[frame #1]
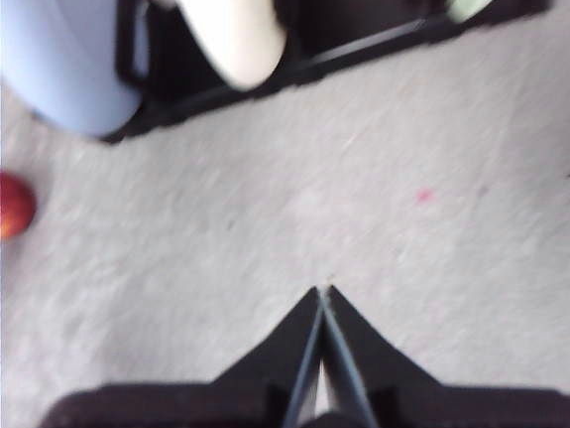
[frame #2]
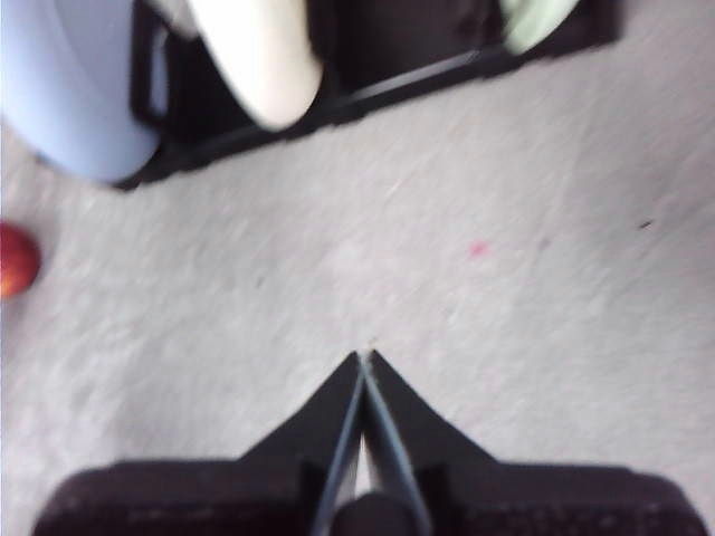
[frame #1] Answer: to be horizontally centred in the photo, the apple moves right.
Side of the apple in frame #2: left.
